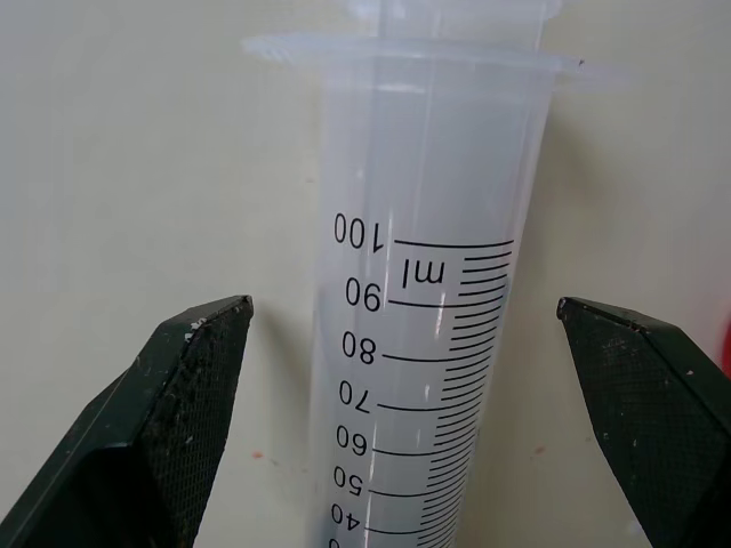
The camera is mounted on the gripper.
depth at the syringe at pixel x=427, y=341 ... 0.078 meters.
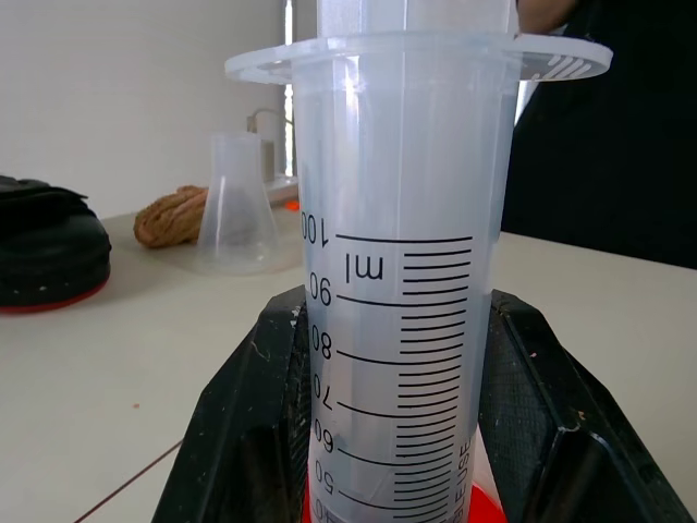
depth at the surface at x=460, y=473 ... 0.084 meters.
